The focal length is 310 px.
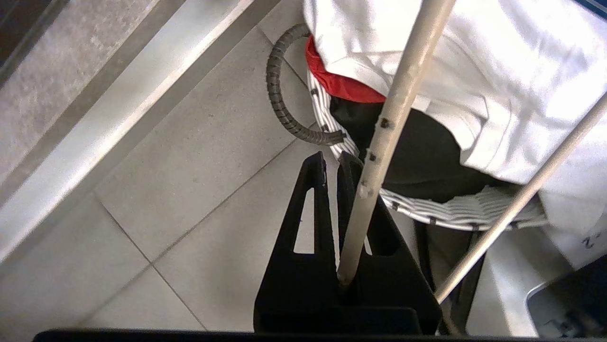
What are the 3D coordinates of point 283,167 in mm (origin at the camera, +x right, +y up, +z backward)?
(-47, 13, -708)

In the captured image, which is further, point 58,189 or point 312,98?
point 58,189

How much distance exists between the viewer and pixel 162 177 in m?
0.76

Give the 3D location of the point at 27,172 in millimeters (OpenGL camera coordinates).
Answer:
(-467, 1, -514)

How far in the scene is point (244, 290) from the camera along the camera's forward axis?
31.32 inches

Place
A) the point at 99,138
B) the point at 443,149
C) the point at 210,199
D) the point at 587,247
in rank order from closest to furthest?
the point at 443,149 → the point at 587,247 → the point at 99,138 → the point at 210,199

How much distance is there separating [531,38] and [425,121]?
0.367 ft

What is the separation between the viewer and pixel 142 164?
75.8 cm

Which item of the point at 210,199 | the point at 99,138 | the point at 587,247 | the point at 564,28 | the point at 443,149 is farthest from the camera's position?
the point at 210,199

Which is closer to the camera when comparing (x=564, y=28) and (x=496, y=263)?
(x=564, y=28)

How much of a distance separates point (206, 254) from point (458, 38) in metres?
0.72

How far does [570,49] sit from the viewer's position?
0.23m

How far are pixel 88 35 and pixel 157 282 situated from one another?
2.092 ft

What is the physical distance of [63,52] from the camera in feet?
1.42

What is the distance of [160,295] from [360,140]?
0.75m

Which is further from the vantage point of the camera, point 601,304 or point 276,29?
point 276,29

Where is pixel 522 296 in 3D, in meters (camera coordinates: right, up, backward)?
(0.298, -0.167, -0.413)

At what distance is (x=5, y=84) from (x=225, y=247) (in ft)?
1.69

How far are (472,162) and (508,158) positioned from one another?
0.106 feet

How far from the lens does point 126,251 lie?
81.9cm

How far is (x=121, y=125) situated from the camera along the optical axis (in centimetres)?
65.3

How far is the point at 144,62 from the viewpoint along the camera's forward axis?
0.53 meters

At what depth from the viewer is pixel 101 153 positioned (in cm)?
68.5
